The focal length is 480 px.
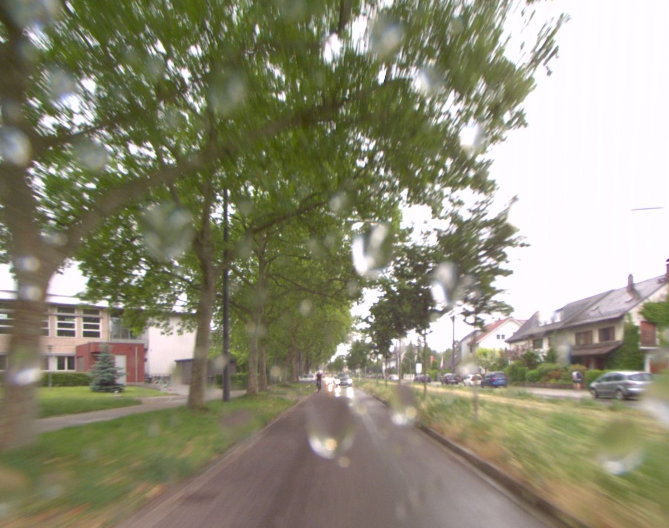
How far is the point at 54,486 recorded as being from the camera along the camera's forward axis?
20.1ft

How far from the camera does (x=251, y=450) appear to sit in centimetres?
1010

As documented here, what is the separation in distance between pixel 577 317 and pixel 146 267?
44.4m

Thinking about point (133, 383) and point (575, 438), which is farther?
point (133, 383)

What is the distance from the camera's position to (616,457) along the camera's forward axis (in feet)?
18.6

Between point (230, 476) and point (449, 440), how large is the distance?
4.80 m

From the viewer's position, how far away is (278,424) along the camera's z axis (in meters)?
15.0

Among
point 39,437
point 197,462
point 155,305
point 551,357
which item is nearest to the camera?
point 39,437

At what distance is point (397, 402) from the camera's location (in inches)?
744

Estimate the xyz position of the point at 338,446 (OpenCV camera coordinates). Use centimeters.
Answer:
(11, 406, 1016)

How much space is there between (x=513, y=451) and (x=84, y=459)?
6982 millimetres

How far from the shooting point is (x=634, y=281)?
46.9 meters

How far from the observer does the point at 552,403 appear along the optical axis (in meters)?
23.0

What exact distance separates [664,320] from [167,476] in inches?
1808

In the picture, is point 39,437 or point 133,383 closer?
point 39,437

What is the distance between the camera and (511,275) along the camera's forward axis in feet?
39.2

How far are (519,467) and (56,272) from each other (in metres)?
7.47

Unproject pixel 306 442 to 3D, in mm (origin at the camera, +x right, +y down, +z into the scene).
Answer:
(-667, 4262, 10899)

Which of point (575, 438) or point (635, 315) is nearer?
point (575, 438)

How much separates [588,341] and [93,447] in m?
48.5

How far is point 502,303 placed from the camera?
36.2 feet

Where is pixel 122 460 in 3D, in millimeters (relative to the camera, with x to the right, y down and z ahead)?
(-3697, 3379, 7871)

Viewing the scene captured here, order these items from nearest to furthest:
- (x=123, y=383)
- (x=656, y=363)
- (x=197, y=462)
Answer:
1. (x=197, y=462)
2. (x=123, y=383)
3. (x=656, y=363)
